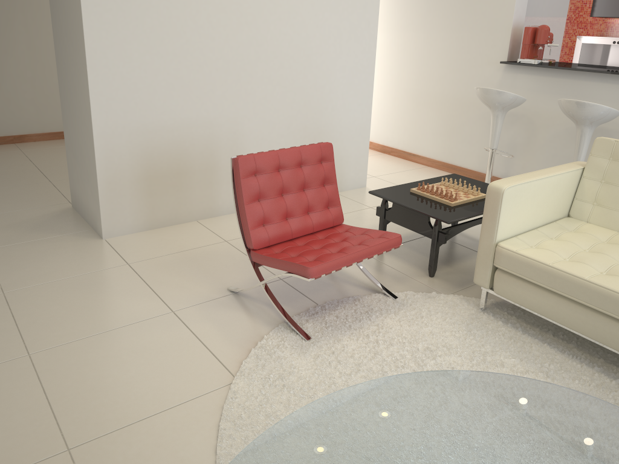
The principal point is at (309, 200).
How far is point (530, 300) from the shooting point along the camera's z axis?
8.78 ft

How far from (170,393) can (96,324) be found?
71 cm

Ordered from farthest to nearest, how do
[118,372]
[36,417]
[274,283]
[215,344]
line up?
[274,283]
[215,344]
[118,372]
[36,417]

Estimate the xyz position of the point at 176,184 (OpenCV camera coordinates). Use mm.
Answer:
(-983, -117, 3964)

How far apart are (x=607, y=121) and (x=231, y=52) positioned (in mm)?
2894

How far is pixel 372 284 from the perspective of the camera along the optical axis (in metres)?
3.24

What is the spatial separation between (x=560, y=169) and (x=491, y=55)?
2.44 m

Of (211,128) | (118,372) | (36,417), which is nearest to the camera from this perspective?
(36,417)

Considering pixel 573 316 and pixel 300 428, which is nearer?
pixel 300 428

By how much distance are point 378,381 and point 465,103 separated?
4.31 metres

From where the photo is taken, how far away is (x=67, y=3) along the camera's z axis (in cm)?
349

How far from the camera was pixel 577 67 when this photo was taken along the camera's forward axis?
4.56m

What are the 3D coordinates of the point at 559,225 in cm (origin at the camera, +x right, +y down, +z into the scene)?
(143, 14, 307)

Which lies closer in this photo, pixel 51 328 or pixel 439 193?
pixel 51 328

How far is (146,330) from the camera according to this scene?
2.68 meters

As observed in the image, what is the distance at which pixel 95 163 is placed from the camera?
357 centimetres

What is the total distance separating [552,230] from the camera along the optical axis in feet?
9.80

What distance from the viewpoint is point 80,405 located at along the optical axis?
7.07 feet

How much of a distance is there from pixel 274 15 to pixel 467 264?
231 cm

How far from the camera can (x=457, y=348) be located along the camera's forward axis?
2609 millimetres

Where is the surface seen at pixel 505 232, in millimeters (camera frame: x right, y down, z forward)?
(1039, 172, 2836)

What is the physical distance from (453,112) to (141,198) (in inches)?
133

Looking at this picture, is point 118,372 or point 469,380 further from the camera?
point 118,372
